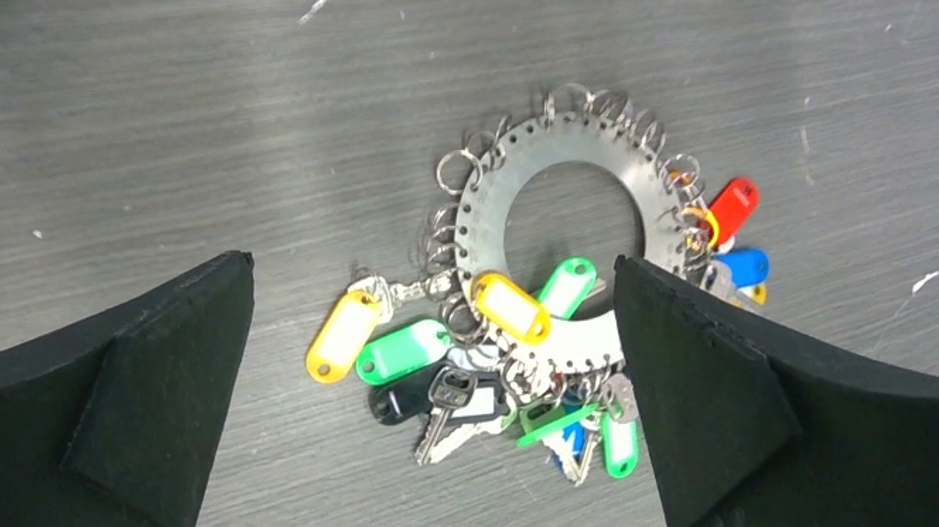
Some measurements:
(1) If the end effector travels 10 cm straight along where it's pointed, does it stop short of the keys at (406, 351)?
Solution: no
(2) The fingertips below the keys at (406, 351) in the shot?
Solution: No.
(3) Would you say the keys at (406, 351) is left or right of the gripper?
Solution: It's left for the keys at (406, 351).
